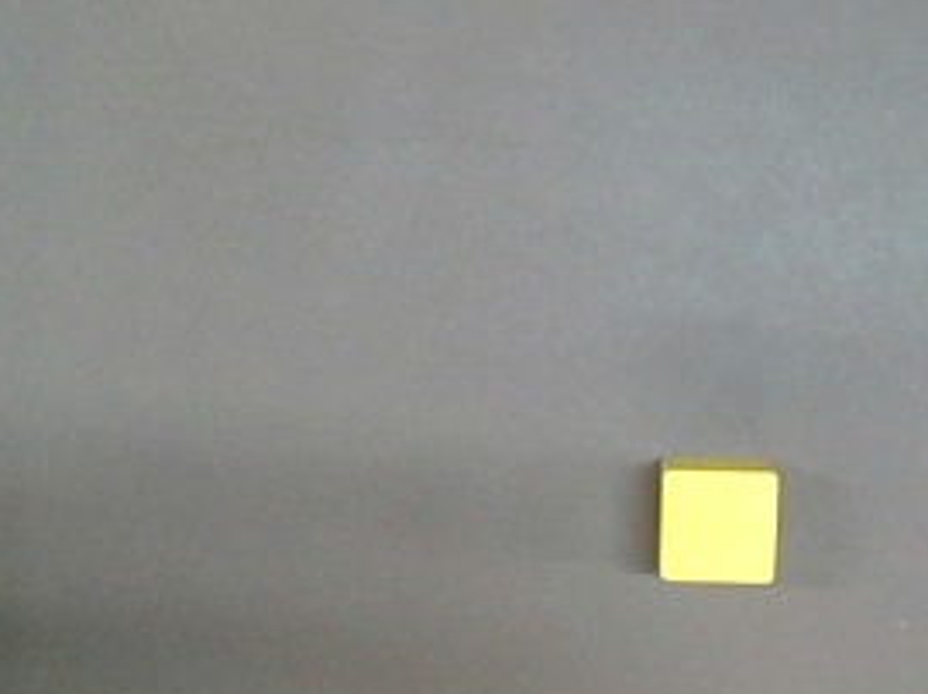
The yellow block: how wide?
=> 51 mm.
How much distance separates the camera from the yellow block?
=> 581 mm.
